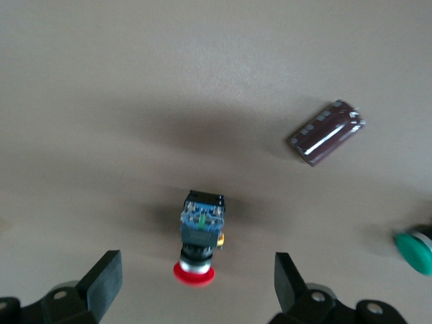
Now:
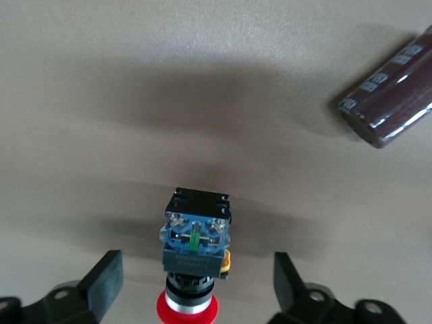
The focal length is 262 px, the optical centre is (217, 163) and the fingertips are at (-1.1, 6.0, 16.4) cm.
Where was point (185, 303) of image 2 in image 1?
[194, 264]
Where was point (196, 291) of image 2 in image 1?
[201, 257]
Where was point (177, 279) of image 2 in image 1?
[189, 248]
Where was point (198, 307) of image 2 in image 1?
[202, 268]
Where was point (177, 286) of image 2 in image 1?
[189, 253]
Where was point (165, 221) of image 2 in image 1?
[183, 207]
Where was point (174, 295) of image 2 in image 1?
[187, 259]
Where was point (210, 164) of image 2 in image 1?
[212, 174]
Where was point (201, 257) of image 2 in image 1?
[206, 232]
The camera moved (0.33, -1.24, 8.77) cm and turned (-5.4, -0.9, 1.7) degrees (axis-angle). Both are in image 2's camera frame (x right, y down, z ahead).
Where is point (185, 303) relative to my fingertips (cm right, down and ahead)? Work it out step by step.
In image 1: (194, 264)
Lens distortion: small
With the camera's turn undone = (194, 264) rotated by (5.4, 0.9, -1.7) degrees = (201, 237)
Disparity in y = 237 - 303 = -66 px
Pixels from centre = 237 - 163 = 74 px
Depth = (focal length * move down - pixels from centre * move ahead) / disparity = (262 * (-1.24) - 74 * 8.77) / (-66) = (-324.88 - 648.98) / (-66) = -973.86 / (-66) = 14.8 cm
Right of the camera = (x - centre x) * depth / focal length = (185 - 217) * 14.8 / 262 = -1.8 cm
Down from the camera = (y - centre y) * depth / focal length = (303 - 163) * 14.8 / 262 = 7.9 cm
From the fingertips = (right, down, depth) - fingertips = (-1.8, 7.9, 14.8) - (-1.1, 6.0, 16.4) = (-0.7, 1.9, -1.6) cm
Between the fingers? no
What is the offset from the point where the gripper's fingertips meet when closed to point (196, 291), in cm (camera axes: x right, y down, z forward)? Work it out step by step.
In image 1: (201, 257)
Lens distortion: small
With the camera's turn undone = (201, 257) rotated by (5.4, 0.9, -1.7) degrees = (208, 230)
Disparity in y = 230 - 291 = -61 px
Pixels from centre = 230 - 163 = 67 px
Depth = (focal length * move down - pixels from centre * move ahead) / disparity = (262 * (-1.24) - 67 * 8.77) / (-61) = (-324.88 - 587.59) / (-61) = -912.47 / (-61) = 15.0 cm
Right of the camera = (x - centre x) * depth / focal length = (196 - 217) * 15.0 / 262 = -1.2 cm
Down from the camera = (y - centre y) * depth / focal length = (291 - 163) * 15.0 / 262 = 7.3 cm
From the fingertips = (right, down, depth) - fingertips = (-1.2, 7.3, 15.0) - (-1.1, 6.0, 16.4) = (-0.1, 1.3, -1.4) cm
Between the fingers? maybe
